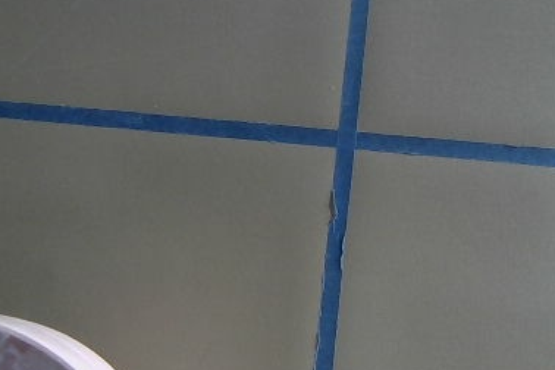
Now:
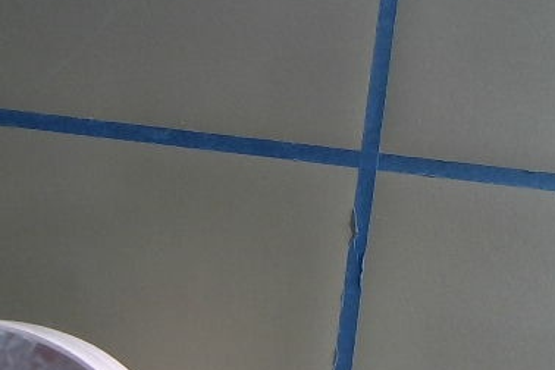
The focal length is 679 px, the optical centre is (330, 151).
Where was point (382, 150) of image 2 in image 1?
[360, 129]
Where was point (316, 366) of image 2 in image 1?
[298, 351]
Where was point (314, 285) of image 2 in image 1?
[294, 269]
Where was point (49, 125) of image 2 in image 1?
[20, 113]
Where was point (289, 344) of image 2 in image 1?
[271, 329]
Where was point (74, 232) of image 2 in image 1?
[48, 222]
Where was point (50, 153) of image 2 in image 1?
[22, 142]
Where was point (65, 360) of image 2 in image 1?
[37, 352]
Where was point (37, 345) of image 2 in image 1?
[9, 337]
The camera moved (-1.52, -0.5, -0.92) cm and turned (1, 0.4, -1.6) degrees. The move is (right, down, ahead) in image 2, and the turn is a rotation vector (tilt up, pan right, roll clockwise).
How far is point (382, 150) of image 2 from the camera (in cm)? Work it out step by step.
Match in image 1: (360, 129)
Lens distortion: small
With the camera's turn undone = (360, 129) rotated by (-1, -0.4, 1.6) degrees = (356, 142)
Disparity in x = 356 − 382 = -26 px
Pixels from centre = 356 − 330 = 26 px
Depth = (focal length × move right − pixels from centre × move ahead) ÷ disparity = (679 × (-1.52) − 26 × (-0.92)) ÷ (-26) = (-1032.08 − (-23.92)) ÷ (-26) = -1008.16 ÷ (-26) = 38.8 cm
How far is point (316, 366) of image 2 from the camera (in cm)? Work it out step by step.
Match in image 1: (298, 351)
Lens distortion: small
With the camera's turn undone = (298, 351) rotated by (-1, -0.4, 1.6) degrees = (287, 363)
Disparity in x = 287 − 316 = -29 px
Pixels from centre = 287 − 330 = -43 px
Depth = (focal length × move right − pixels from centre × move ahead) ÷ disparity = (679 × (-1.52) − (-43) × (-0.92)) ÷ (-29) = (-1032.08 − 39.56) ÷ (-29) = -1071.64 ÷ (-29) = 37.0 cm
